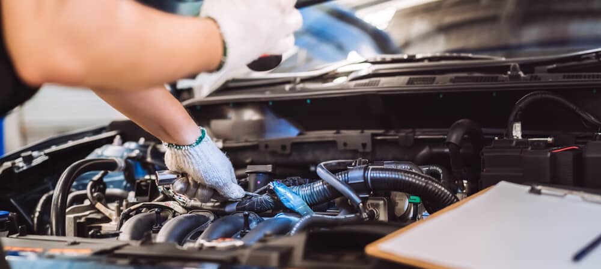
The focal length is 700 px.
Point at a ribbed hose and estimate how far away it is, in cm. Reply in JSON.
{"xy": [330, 193], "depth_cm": 115.2}
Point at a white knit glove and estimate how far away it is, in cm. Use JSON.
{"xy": [203, 171], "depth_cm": 115.6}
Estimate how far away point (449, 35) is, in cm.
150.2
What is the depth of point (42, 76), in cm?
76.3
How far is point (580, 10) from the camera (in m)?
1.34
